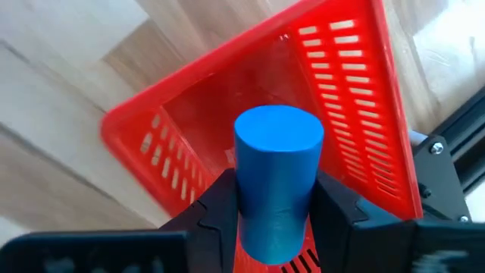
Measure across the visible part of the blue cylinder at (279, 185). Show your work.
Physical span: about 2.6 cm
Opposite edges: (238, 185), (313, 185)
Apparent span = 313 - 238 = 75 px
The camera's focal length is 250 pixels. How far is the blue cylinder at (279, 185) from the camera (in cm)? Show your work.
Depth = focal length * physical span / apparent span = 250 * 2.6 / 75 = 8.7 cm
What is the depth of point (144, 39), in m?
0.124
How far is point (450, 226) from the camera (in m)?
0.036
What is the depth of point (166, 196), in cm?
9.3
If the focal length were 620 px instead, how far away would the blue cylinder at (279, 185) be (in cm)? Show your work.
Depth = focal length * physical span / apparent span = 620 * 2.6 / 75 = 21.5 cm
